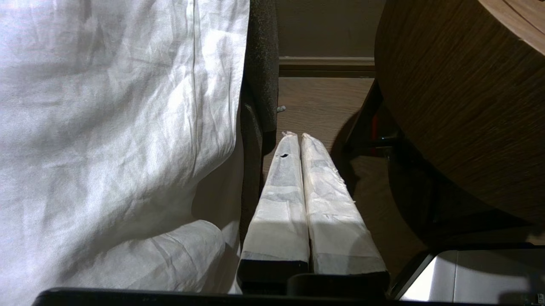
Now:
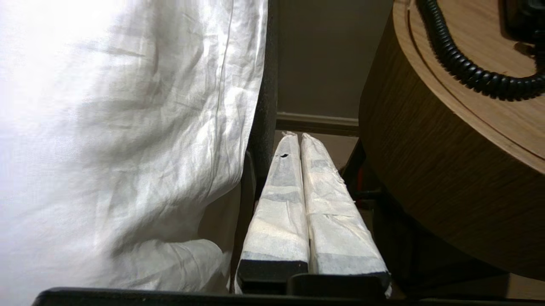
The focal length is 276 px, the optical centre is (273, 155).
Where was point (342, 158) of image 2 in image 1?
[354, 102]
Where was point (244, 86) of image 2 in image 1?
[227, 29]
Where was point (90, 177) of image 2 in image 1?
[3, 182]
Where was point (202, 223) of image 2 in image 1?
[196, 202]
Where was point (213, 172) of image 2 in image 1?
[195, 146]
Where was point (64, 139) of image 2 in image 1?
out of view
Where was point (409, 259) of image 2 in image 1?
[427, 205]
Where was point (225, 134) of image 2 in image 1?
[208, 95]
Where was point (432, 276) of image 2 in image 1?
[453, 224]
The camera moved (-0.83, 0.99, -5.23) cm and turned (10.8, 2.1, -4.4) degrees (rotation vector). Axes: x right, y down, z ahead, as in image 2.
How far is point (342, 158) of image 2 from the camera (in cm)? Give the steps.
Same point in image 1: (354, 102)
Lens distortion: small
Corrected for the turn = (354, 102) rotated by (-10.8, -2.1, 4.4) degrees = (344, 161)
Shift in y = 161 − 158 = 3 px, too small to triangulate
Depth by eye ≈ 87.7 cm
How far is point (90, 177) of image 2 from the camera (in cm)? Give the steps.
Same point in image 1: (3, 182)
Lens distortion: small
Corrected for the turn = (3, 182) rotated by (-10.8, -2.1, 4.4) degrees = (-30, 215)
Shift in x = -30 − 90 = -120 px
Pixels from centre = -30 − 273 = -303 px
Depth = (focal length × move right − pixels from centre × move ahead) ÷ shift = (276 × (-0.83) − (-303) × (-5.23)) ÷ (-120) = (-229.08 − 1584.69) ÷ (-120) = -1813.77 ÷ (-120) = 15.1 cm
